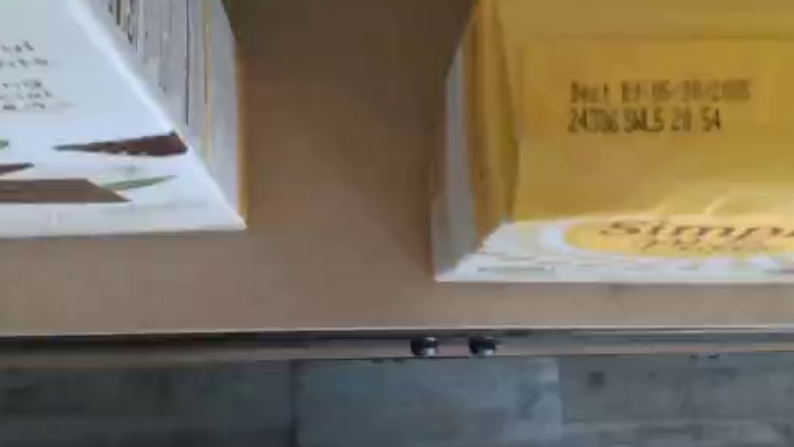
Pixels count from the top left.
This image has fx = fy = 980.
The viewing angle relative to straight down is 8 deg.
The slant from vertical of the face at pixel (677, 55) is 86 deg.
